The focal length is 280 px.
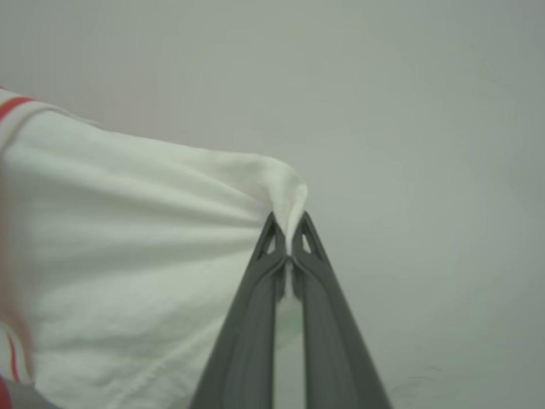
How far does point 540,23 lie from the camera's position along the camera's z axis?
0.275 metres

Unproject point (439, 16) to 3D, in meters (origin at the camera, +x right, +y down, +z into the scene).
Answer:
(0.177, -0.201, 0.276)

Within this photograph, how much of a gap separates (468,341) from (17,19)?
662 mm

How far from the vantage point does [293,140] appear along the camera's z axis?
0.290 metres

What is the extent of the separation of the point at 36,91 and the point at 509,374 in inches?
29.23

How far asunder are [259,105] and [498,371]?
1.770 ft

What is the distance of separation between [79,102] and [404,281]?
42.1 centimetres

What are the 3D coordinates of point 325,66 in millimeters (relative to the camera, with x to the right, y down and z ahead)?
(53, -137, 268)

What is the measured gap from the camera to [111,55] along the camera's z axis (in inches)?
10.43

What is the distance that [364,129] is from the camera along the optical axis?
286 mm

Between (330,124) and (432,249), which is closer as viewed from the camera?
(330,124)

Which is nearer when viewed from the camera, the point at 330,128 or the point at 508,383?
the point at 330,128

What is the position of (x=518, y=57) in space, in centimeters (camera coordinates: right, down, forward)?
(27.7, -16.6, 28.3)

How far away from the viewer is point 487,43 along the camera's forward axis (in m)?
0.279

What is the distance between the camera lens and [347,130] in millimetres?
287

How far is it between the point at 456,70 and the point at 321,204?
0.657 feet

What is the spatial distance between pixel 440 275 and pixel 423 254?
4.4 centimetres

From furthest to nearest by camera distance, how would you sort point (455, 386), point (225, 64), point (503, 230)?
1. point (455, 386)
2. point (503, 230)
3. point (225, 64)

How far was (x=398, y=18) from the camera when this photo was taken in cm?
27.1

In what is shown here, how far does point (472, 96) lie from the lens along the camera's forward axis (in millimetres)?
275

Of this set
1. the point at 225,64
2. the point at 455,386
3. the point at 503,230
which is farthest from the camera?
the point at 455,386

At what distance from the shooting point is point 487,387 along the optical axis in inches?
16.49

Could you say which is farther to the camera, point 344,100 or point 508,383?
point 508,383
